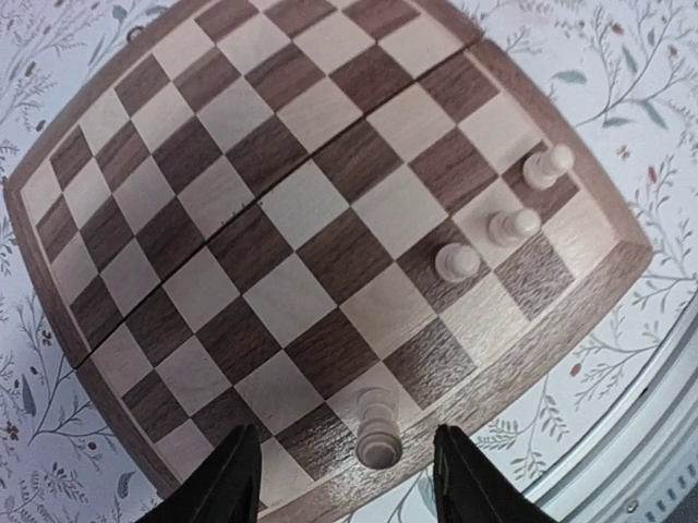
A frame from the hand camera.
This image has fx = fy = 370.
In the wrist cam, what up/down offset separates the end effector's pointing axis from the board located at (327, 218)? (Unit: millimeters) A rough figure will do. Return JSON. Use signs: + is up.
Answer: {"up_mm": 34}
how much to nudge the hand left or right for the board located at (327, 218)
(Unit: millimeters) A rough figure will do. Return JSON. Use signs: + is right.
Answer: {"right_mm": -8}
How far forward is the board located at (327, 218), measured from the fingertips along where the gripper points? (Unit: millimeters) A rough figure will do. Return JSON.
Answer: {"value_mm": 87}
